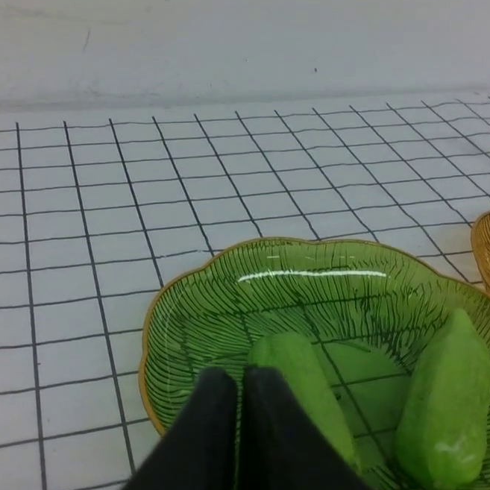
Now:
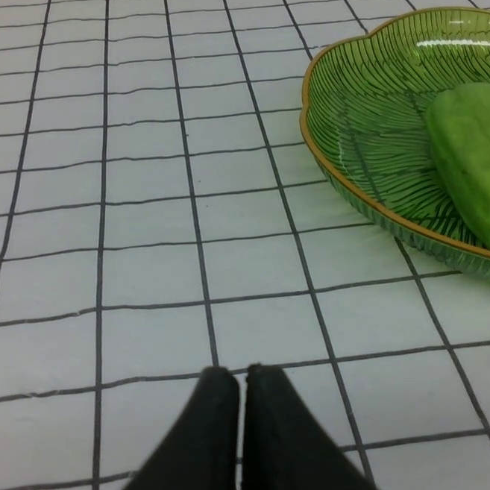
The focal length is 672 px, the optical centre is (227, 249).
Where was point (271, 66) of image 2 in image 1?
[121, 279]
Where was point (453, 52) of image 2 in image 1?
[277, 276]
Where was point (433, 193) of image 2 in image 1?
hidden
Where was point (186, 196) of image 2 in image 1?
[34, 439]
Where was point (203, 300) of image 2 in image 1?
out of view
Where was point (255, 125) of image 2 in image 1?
[104, 350]
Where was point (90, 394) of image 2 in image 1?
out of view
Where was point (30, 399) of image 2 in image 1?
out of view
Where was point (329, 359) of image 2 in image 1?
out of view
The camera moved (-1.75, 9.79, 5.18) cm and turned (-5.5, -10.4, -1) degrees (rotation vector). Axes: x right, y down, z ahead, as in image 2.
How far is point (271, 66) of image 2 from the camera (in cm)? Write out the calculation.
Same point in image 1: (121, 279)
Lens distortion: small
Without the rotation = (121, 279) rotated by (5.5, 10.4, 1) degrees = (244, 214)
Disparity in y = 214 - 66 = 148 px
Pixels from centre = 214 - 249 = -35 px
Depth = (focal length * move down - pixels from centre * move ahead) / disparity = (672 * 9.79 - (-35) * 5.18) / 148 = (6578.88 - (-181.3)) / 148 = 6760.18 / 148 = 45.7 cm
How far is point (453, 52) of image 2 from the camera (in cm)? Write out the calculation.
Same point in image 1: (277, 276)
Lens distortion: small
Without the rotation = (277, 276) rotated by (5.5, 10.4, 1) degrees = (403, 213)
Disparity in y = 213 - 52 = 161 px
Pixels from centre = 213 - 249 = -36 px
Depth = (focal length * move down - pixels from centre * move ahead) / disparity = (672 * 9.79 - (-36) * 5.18) / 161 = (6578.88 - (-186.48)) / 161 = 6765.36 / 161 = 42.0 cm
